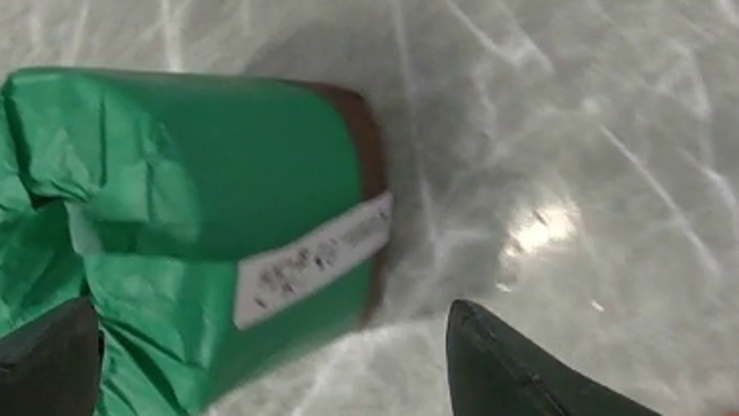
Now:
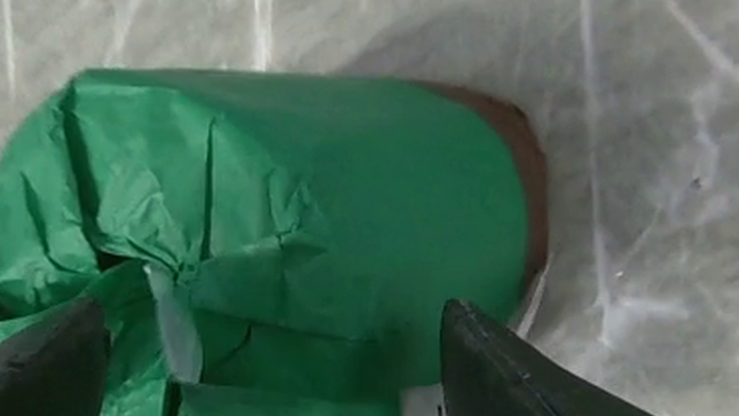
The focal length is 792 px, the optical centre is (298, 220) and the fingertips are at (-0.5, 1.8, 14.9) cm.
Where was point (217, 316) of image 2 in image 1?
[111, 223]
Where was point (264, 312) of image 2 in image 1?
[139, 214]
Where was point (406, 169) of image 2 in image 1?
[248, 121]
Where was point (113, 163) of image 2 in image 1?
[38, 128]
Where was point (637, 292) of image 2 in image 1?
[455, 225]
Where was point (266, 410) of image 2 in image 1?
[141, 275]
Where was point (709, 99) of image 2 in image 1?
[486, 72]
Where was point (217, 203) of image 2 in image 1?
[109, 146]
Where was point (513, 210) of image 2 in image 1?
[344, 156]
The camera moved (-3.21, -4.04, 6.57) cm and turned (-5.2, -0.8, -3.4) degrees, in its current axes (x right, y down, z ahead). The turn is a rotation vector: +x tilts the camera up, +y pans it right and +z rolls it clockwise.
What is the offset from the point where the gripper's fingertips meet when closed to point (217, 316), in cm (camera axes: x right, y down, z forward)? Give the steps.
Same point in image 1: (111, 223)
Lens distortion: small
Without the rotation = (111, 223) rotated by (5.2, 0.8, 3.4) degrees = (124, 140)
Parallax in y = 140 - 316 = -176 px
Pixels from centre = 140 - 220 = -80 px
Depth = (focal length × move down - pixels from centre × move ahead) / parallax = (792 × (-4.04) - (-80) × 6.57) / (-176) = (-3199.68 - (-525.6)) / (-176) = -2674.08 / (-176) = 15.2 cm
Right of the camera = (x - centre x) × depth / focal length = (217 - 298) × 15.2 / 792 = -1.6 cm
Down from the camera = (y - centre y) × depth / focal length = (316 - 220) × 15.2 / 792 = 1.8 cm
From the fingertips = (right, down, depth) - fingertips = (-1.6, 1.8, 15.2) - (-0.5, 1.8, 14.9) = (-1.1, 0.0, 0.3) cm
Would the fingertips close on that exact spot? yes
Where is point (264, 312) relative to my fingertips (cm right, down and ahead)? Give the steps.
Same point in image 1: (139, 214)
Lens distortion: small
Without the rotation = (139, 214) rotated by (5.2, 0.8, 3.4) degrees = (152, 133)
Parallax in y = 133 - 312 = -179 px
Pixels from centre = 133 - 220 = -87 px
Depth = (focal length × move down - pixels from centre × move ahead) / parallax = (792 × (-4.04) - (-87) × 6.57) / (-179) = (-3199.68 - (-571.59)) / (-179) = -2628.09 / (-179) = 14.7 cm
Right of the camera = (x - centre x) × depth / focal length = (264 - 298) × 14.7 / 792 = -0.6 cm
Down from the camera = (y - centre y) × depth / focal length = (312 - 220) × 14.7 / 792 = 1.7 cm
From the fingertips = (right, down, depth) - fingertips = (-0.6, 1.7, 14.7) - (-0.5, 1.8, 14.9) = (-0.1, -0.1, -0.2) cm
Would the fingertips close on that exact spot? yes
